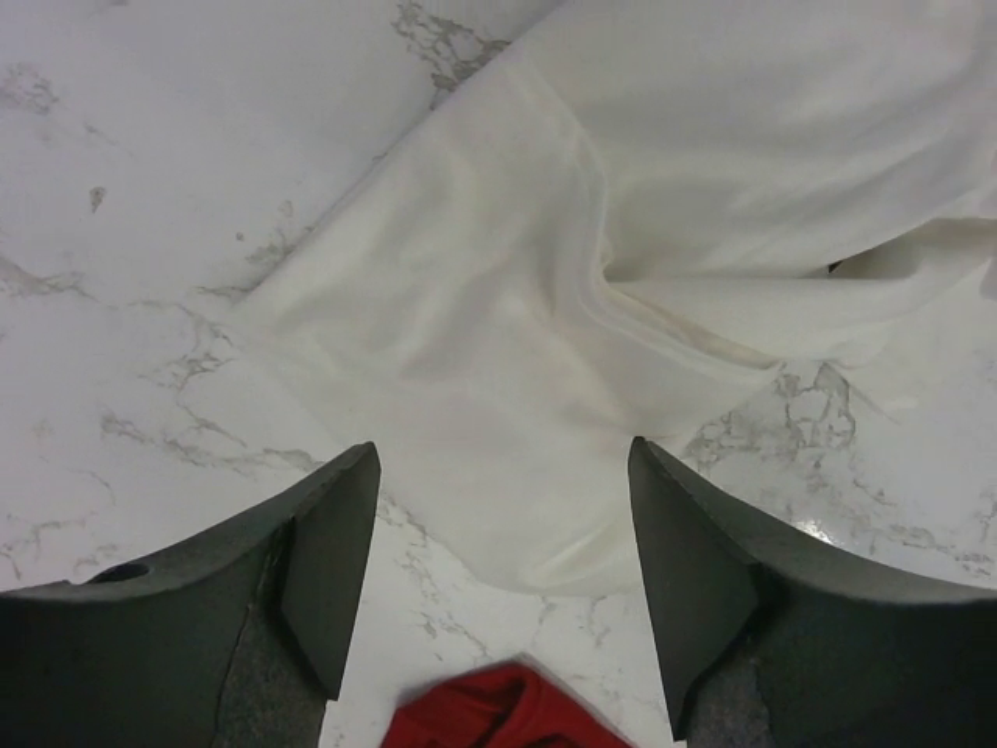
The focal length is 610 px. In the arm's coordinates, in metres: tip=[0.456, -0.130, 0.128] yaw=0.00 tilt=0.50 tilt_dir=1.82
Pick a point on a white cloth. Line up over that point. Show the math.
White cloth: pixel (583, 261)
Spot straight below the gripper: (540, 315)
Error right in the picture: about 0.017 m
Error up in the picture: about 0.024 m
Picture right, in the arm's axes = (cos(yaw), sin(yaw)) = (cos(0.00), sin(0.00)) = (1.000, 0.000)
Picture up, in the arm's axes = (-sin(yaw), cos(yaw)) = (0.000, 1.000)
Move = error right * picture right + error up * picture up = 0.017 * (1.000, 0.000) + 0.024 * (0.000, 1.000) = (0.017, 0.024) m
Goal = tip + move = (0.456, -0.130) + (0.017, 0.024) = (0.473, -0.106) m
Distance to move = sqrt(0.017^2 + 0.024^2) = 0.029 m
Lined up already (within 0.02 m)? 0.029 >= 0.02, so no
